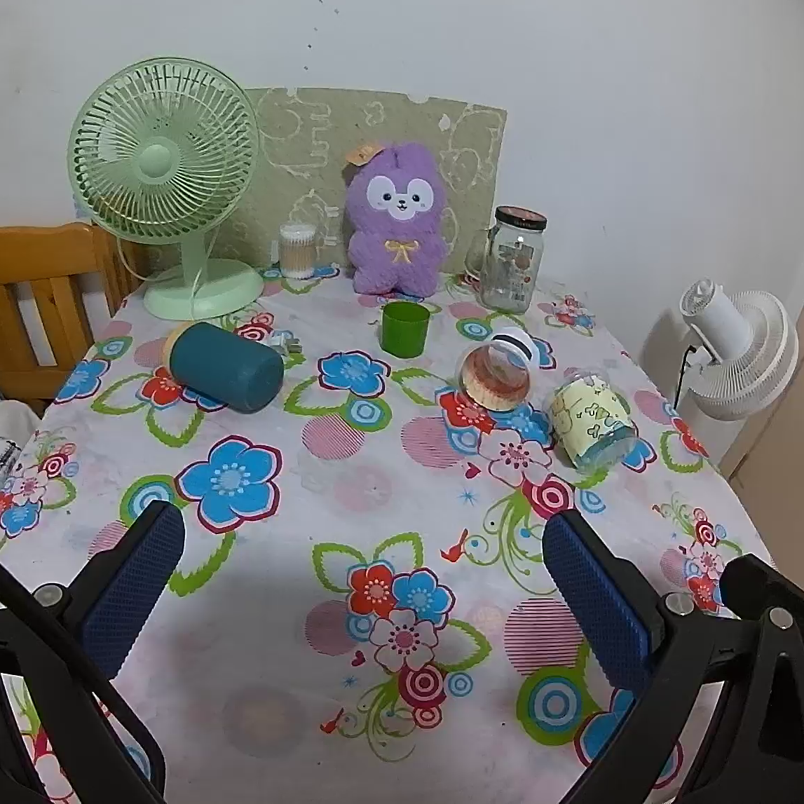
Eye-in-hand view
Prompt: If someone accidentally deleted half the image and the green desk fan vanished, which half went, left or right?
Response: Left.

Prompt: If someone named the wrong side of the purple plush rabbit for the green desk fan from the camera's view, which side would a correction say: left or right?
Response: Left.

Prompt: If a function returns true when its first argument is nearer the camera, does `check(the green desk fan, the purple plush rabbit)` return true?
Response: Yes.

